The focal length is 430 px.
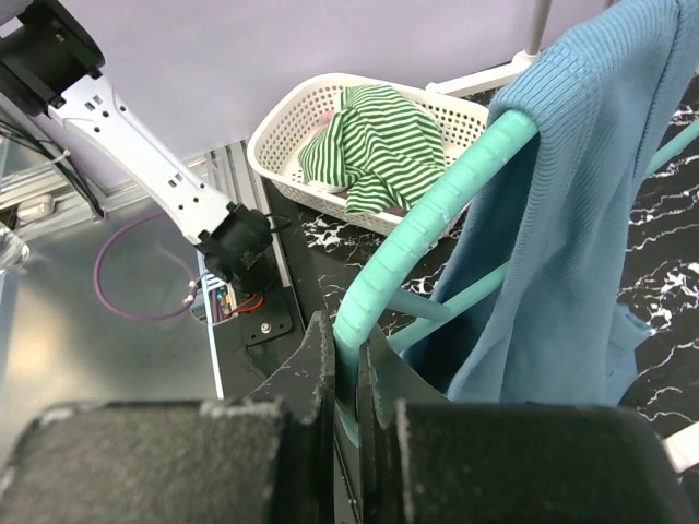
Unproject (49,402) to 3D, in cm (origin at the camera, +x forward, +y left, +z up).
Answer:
(57.7, 41.5, -18.5)

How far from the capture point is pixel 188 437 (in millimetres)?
32

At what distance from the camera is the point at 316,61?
71.6cm

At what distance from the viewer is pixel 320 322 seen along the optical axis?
0.131m

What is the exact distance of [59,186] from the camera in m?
0.810

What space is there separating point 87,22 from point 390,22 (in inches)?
17.47

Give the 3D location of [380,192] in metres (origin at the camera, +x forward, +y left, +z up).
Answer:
(0.549, -0.034, 0.095)

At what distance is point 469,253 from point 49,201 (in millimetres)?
876

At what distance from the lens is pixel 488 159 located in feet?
0.339

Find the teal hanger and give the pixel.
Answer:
[437,207]

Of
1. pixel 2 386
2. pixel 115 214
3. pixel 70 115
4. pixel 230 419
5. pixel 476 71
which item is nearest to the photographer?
pixel 230 419

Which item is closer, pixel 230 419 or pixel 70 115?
pixel 230 419

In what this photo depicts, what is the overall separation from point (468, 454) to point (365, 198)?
0.523 meters

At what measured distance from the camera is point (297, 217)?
2.234 feet

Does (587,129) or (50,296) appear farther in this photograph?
(50,296)

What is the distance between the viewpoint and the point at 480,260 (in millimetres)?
168

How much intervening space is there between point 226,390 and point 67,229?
0.460 meters

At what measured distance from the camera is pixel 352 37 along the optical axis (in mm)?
700
